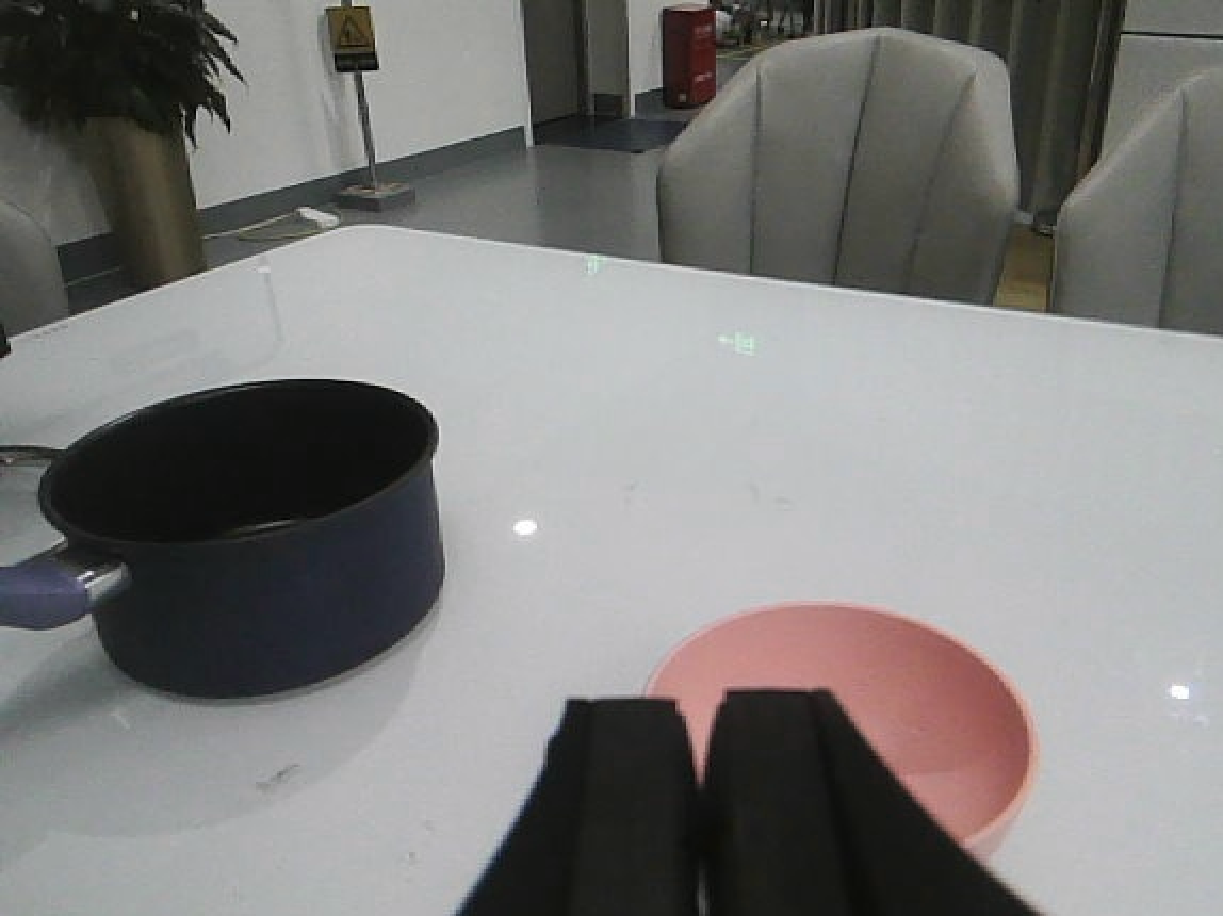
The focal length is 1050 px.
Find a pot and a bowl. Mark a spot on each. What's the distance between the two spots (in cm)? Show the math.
Pot: at (209, 480), depth ~ 55.5 cm
Bowl: at (934, 708), depth ~ 40.2 cm
Offset across the image ~ 35.5 cm
Depth offset = 55.5 - 40.2 = 15.3 cm
Distance = sqrt(offset across the image**2 + depth offset**2) = sqrt(35.5**2 + 15.3**2) = 38.7 cm
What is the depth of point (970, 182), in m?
1.266
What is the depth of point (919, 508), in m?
0.611
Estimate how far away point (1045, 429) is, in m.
0.701
